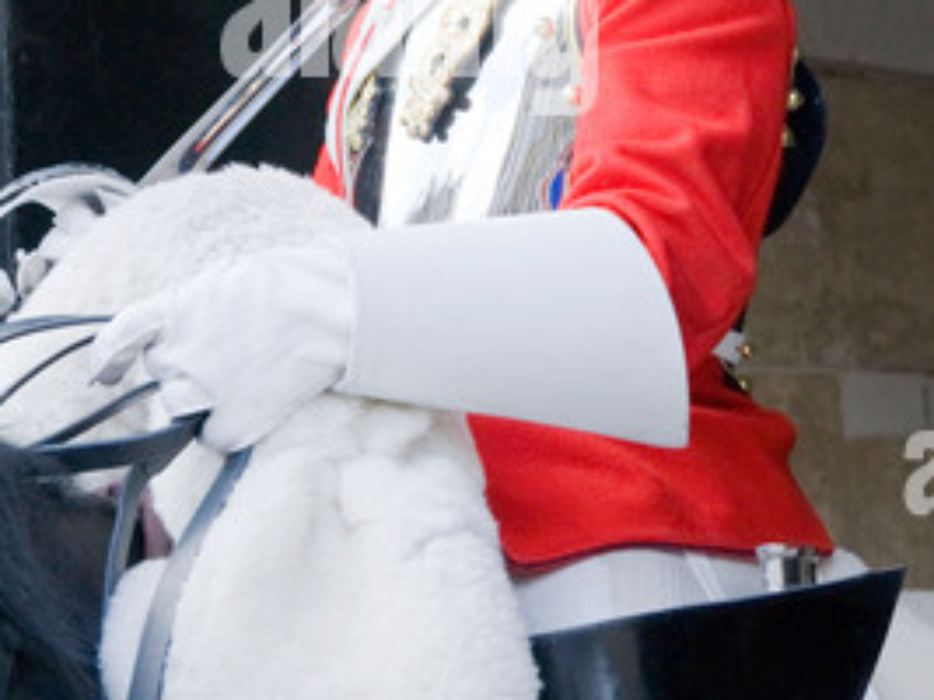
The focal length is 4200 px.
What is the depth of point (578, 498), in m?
3.13
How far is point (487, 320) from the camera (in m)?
2.96
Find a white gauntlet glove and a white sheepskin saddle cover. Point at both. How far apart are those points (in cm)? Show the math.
White gauntlet glove: pixel (239, 341), depth ≈ 287.5 cm
White sheepskin saddle cover: pixel (295, 551), depth ≈ 283.7 cm
Offset in the image plane ≈ 14.5 cm
Depth offset = 287.5 − 283.7 = 3.8 cm
Straight-line distance = √(offset in the image plane² + depth offset²) = √(14.5² + 3.8²) = 15.0 cm
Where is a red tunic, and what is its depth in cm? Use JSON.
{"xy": [687, 211], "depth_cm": 306.9}
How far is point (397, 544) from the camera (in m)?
2.85
